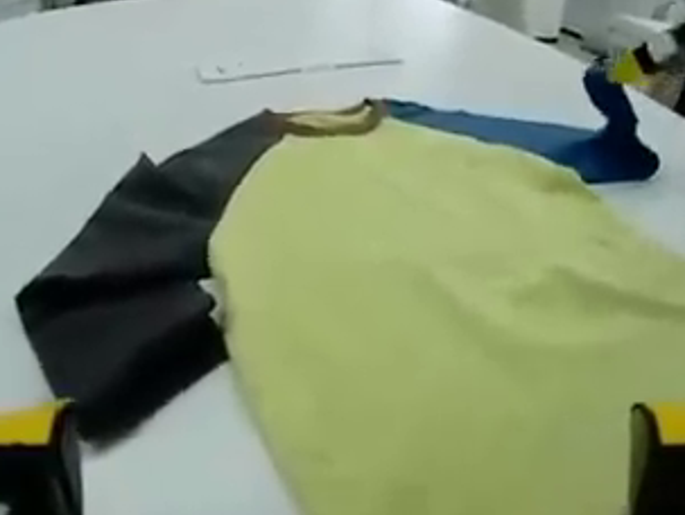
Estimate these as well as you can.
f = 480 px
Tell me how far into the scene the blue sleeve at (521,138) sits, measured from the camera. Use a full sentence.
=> The distance from the camera to the blue sleeve at (521,138) is 0.493 meters.
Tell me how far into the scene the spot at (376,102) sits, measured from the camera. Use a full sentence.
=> The distance from the camera to the spot at (376,102) is 0.506 meters.
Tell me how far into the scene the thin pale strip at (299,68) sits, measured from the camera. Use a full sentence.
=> The distance from the camera to the thin pale strip at (299,68) is 0.594 meters.
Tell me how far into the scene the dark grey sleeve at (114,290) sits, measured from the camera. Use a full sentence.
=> The distance from the camera to the dark grey sleeve at (114,290) is 0.266 meters.
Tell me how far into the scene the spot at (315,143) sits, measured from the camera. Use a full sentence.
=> The distance from the camera to the spot at (315,143) is 0.431 meters.
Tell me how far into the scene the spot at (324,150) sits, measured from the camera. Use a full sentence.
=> The distance from the camera to the spot at (324,150) is 0.421 meters.
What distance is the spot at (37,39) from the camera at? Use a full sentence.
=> The z-distance from the camera to the spot at (37,39) is 0.667 meters.
